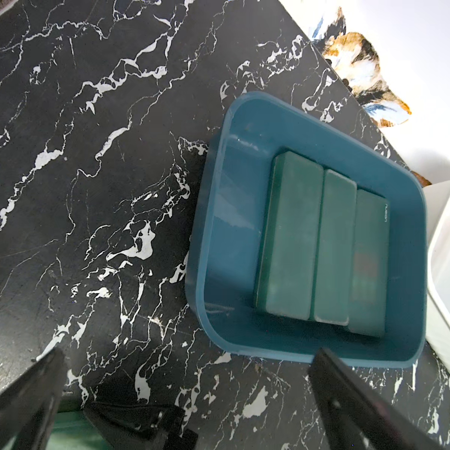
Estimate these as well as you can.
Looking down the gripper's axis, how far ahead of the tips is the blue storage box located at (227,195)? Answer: Still 0.237 m.
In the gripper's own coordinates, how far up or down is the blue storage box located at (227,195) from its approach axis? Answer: It's 0.032 m down in the gripper's frame.
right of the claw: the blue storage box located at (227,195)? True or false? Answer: true
